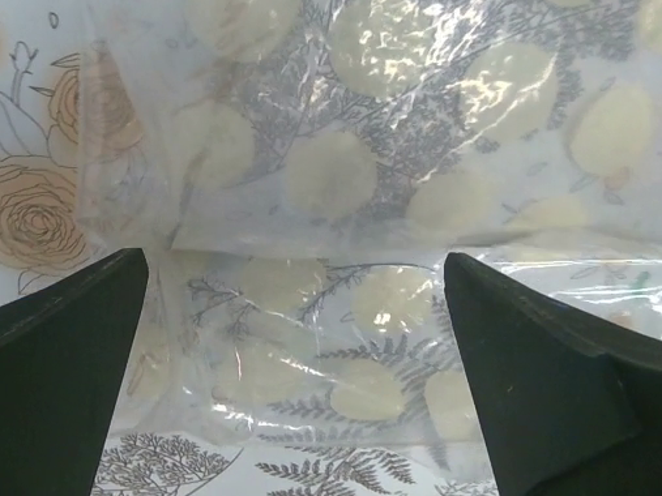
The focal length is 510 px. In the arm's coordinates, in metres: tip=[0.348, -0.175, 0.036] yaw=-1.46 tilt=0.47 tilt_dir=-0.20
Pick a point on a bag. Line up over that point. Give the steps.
Bag: at (413, 78)
Going straight down, the gripper lands at: (284, 230)
Error right in the picture ≈ 0.038 m
Error up in the picture ≈ 0.049 m
Picture right, in the arm's axes = (cos(yaw), sin(yaw)) = (cos(-1.46), sin(-1.46)) = (0.111, -0.994)
Picture up, in the arm's axes = (-sin(yaw), cos(yaw)) = (0.994, 0.111)
Move = error right · picture right + error up · picture up = 0.038 · (0.111, -0.994) + 0.049 · (0.994, 0.111) = (0.053, -0.032) m
New position = tip + move = (0.348, -0.175) + (0.053, -0.032) = (0.401, -0.207) m
Length of the move = √(0.053² + (-0.032)²) = 0.062 m
Lined up before the move (within 0.02 m)? 0.062 ≥ 0.02, so no
